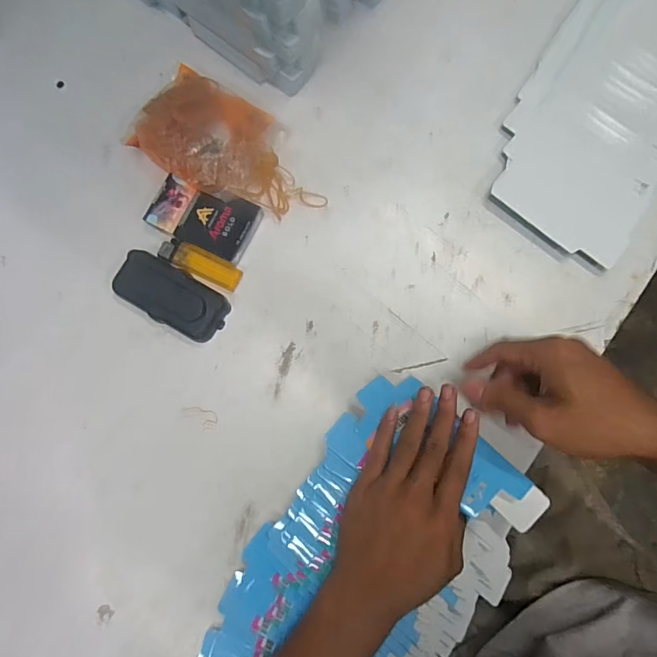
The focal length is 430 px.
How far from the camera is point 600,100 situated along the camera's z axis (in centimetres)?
41.4

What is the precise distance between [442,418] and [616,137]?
317mm

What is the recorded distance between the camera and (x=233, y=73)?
0.44 meters

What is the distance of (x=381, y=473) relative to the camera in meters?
0.35

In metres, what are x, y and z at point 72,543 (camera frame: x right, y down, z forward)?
(-0.238, 0.200, 0.401)

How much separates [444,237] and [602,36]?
0.822 feet

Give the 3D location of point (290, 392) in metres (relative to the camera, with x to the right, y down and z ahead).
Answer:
(-0.036, 0.060, 0.405)

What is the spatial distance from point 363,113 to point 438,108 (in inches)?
2.99

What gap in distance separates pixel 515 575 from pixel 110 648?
363mm

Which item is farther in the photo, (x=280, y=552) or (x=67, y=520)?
(x=67, y=520)

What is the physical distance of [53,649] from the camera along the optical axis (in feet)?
1.25

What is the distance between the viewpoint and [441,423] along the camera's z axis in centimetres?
34.5

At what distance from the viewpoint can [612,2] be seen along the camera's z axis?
1.398ft

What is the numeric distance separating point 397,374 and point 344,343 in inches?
2.22

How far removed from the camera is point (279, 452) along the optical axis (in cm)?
39.6

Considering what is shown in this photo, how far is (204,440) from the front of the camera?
1.313 feet

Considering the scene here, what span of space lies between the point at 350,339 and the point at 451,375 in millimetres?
99

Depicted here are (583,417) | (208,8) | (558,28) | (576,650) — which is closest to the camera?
(583,417)

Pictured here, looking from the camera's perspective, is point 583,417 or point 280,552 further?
point 280,552

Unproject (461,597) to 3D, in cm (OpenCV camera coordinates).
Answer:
(10.9, 22.1, 35.5)

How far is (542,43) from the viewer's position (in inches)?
17.03

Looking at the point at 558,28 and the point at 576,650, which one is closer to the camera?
the point at 576,650

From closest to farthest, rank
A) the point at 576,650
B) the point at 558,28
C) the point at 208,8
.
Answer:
the point at 576,650 < the point at 208,8 < the point at 558,28
